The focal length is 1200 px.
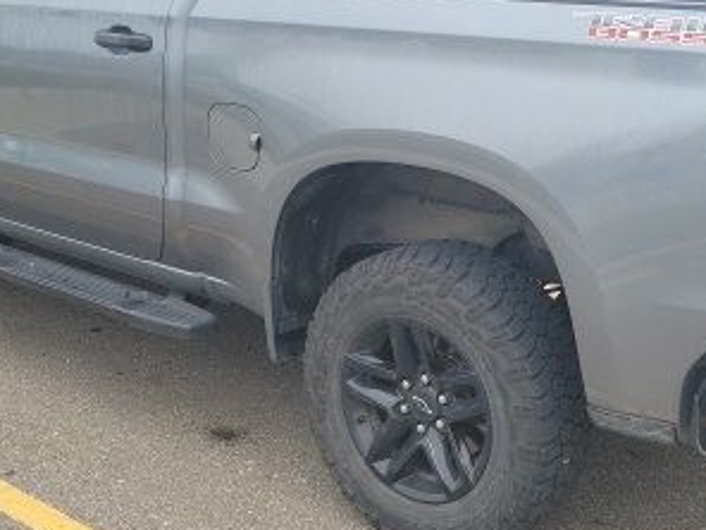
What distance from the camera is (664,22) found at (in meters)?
2.51

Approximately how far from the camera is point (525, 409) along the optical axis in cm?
286

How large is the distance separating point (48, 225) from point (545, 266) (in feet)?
5.98

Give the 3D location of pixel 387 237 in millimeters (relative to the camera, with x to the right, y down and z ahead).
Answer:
(101, -80, 3454)

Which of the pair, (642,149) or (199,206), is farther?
(199,206)

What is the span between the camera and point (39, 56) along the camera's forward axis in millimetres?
3870

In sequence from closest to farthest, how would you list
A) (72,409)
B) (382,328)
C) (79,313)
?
(382,328), (72,409), (79,313)

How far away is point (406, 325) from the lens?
310cm

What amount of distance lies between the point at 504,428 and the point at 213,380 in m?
1.74

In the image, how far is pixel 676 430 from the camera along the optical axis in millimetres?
2692

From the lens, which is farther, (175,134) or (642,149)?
(175,134)

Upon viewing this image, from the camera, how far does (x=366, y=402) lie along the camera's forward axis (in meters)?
3.24

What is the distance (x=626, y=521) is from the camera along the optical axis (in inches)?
135

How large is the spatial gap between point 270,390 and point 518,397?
5.34ft

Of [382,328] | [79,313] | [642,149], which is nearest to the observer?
[642,149]

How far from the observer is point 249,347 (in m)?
4.74

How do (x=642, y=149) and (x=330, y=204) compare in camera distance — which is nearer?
(x=642, y=149)

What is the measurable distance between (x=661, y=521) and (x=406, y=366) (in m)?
0.92

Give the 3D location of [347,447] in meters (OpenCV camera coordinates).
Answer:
(-0.01, 0.49, 3.29)

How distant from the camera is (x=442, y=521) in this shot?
10.1 feet

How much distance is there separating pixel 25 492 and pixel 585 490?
164 cm

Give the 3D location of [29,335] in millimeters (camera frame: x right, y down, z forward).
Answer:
(-1266, 273, 4765)

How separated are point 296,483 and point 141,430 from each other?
63 centimetres
